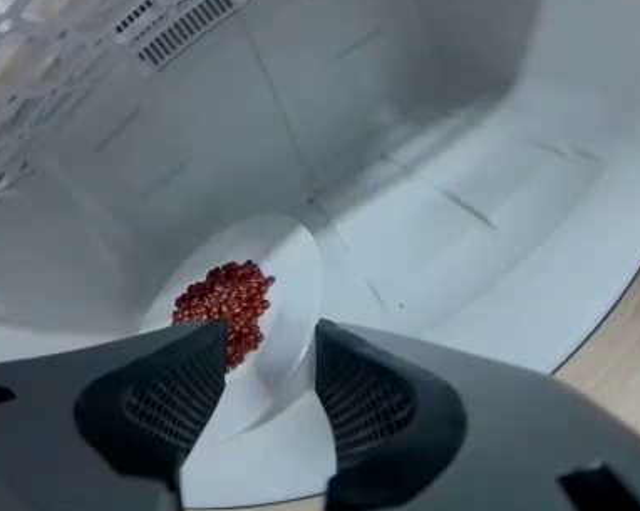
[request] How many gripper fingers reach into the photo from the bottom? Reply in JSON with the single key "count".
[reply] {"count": 2}
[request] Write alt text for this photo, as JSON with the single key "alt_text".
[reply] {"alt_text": "A robot gripper pointing toward a white dish holding a pile of small, shiny dark red pieces, inside a white area with faint dark lines."}
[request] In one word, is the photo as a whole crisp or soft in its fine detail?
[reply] Soft
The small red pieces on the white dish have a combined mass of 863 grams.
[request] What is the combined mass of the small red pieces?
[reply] The small red pieces have a combined mass of 863 grams.
[request] Camera-to-spot @ (493, 99) range? [cm]
[reply] 15.3 cm
